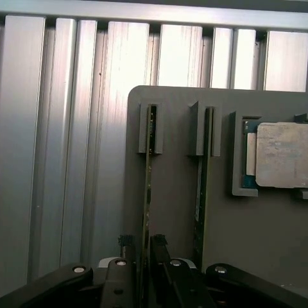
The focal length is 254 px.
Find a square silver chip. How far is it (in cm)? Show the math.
Pixel: (285, 156)
Endpoints: (286, 187), (289, 123)
Span in the image = √((289 − 286)² + (187 − 123)²) = 64 px
Physical span ≈ 4.3 cm
Depth = focal length × physical span ÷ span in the image = 254 × 4.3 ÷ 64 = 17.1 cm
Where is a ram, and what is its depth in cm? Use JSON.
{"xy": [147, 191], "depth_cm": 15.8}
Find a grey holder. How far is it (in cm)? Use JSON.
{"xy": [279, 244], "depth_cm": 17.9}
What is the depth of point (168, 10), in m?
0.190
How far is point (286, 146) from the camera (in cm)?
16.5
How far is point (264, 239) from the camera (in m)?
0.179
